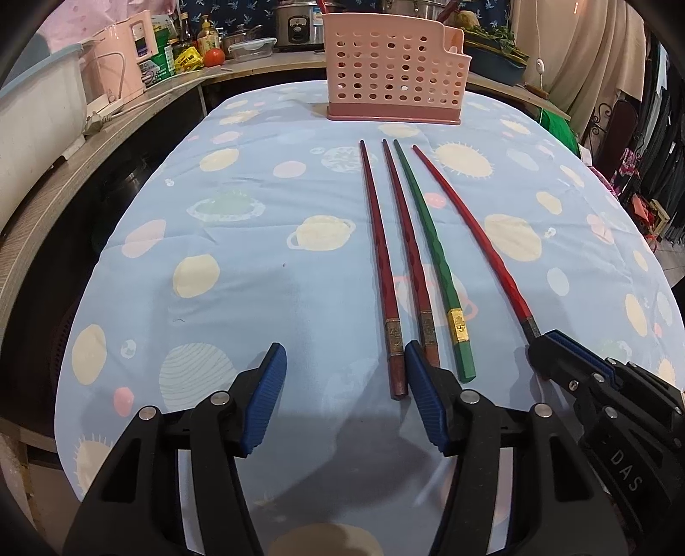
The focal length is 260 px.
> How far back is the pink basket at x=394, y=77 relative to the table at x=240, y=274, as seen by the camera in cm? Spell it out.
nine centimetres
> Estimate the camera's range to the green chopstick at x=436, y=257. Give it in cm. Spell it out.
sixteen centimetres
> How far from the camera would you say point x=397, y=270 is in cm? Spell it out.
fifteen centimetres
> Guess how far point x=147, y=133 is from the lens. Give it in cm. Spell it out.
thirty-eight centimetres
